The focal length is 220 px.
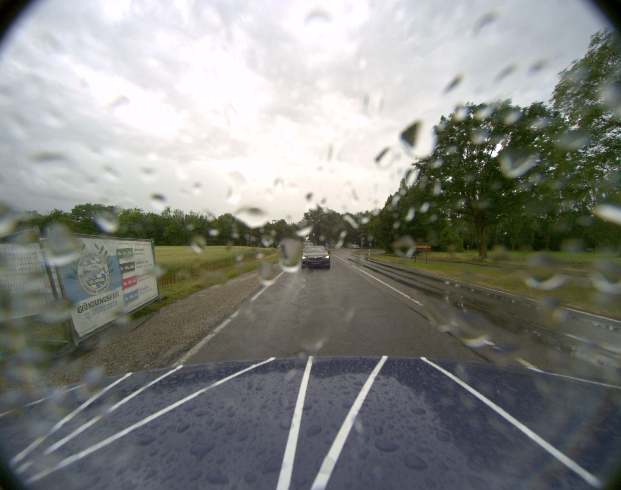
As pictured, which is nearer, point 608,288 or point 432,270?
point 608,288

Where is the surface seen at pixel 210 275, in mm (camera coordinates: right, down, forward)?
(-6096, 1723, 13135)

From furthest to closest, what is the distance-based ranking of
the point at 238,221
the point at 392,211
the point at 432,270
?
the point at 238,221 > the point at 392,211 > the point at 432,270

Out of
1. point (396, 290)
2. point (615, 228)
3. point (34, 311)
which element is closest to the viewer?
point (34, 311)

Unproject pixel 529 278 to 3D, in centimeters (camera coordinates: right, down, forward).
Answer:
(1112, 157, 1112)

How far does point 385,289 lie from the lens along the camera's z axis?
25.9 ft

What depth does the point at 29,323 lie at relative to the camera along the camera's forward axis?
5.17m

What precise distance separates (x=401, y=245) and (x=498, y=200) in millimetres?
15625

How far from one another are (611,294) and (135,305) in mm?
15013

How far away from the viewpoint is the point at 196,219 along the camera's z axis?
75.3 m

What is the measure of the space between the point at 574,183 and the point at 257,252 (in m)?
27.2

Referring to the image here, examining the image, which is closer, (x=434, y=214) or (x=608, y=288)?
(x=608, y=288)

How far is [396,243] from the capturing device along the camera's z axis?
3606 cm

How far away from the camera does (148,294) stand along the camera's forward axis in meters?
6.15

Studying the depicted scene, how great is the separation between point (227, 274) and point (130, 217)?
80821 mm

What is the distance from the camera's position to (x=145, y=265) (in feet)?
20.3

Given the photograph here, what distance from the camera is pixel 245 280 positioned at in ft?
37.4

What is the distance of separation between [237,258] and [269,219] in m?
61.0

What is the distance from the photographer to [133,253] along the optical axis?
5613 mm

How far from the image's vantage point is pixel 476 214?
2038 centimetres

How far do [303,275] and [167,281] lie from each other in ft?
21.3

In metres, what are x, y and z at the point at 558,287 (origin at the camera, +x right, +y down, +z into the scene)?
(9.99, 1.61, 8.83)

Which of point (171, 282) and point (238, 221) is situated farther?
point (238, 221)
